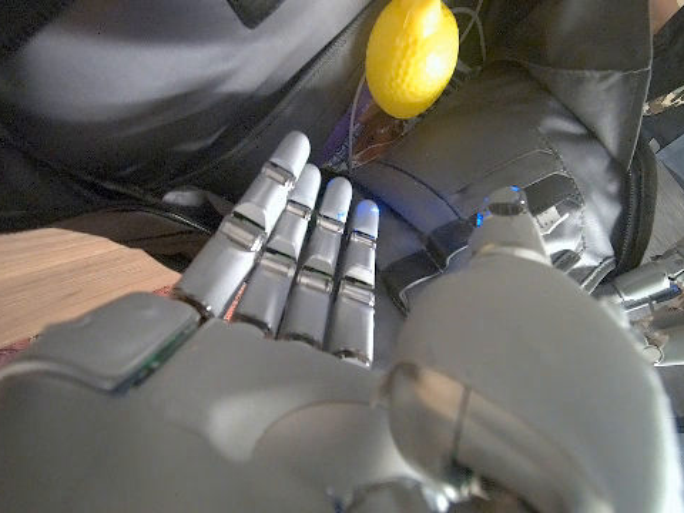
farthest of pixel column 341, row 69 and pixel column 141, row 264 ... Pixel column 141, row 264
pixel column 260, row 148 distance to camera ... 237 millimetres
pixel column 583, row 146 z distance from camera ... 202 millimetres
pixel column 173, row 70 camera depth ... 156 millimetres
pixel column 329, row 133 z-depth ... 289 millimetres
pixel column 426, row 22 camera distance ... 185 millimetres
